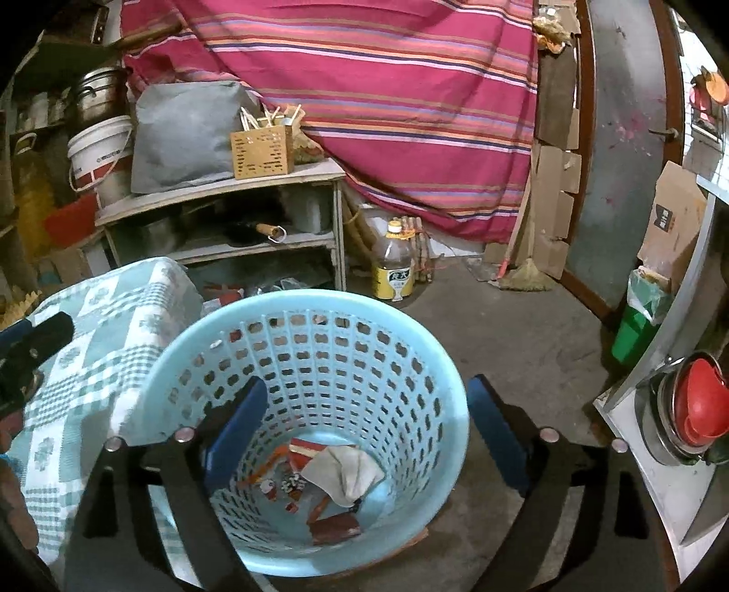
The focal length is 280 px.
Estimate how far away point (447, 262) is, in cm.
142.5
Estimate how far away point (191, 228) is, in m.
0.829
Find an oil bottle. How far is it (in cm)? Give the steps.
Location: (393, 276)
Edges: (374, 260), (413, 260)
Apparent span = 413 - 374 = 39 px
Actual span ≈ 14.7 cm
Distance from the camera = focal length * actual span / apparent span = 280 * 14.7 / 39 = 105.5 cm
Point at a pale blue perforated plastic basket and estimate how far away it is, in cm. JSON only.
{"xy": [350, 370], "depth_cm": 31.6}
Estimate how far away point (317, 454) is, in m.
0.314
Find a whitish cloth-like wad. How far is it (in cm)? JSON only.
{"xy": [345, 471], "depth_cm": 30.6}
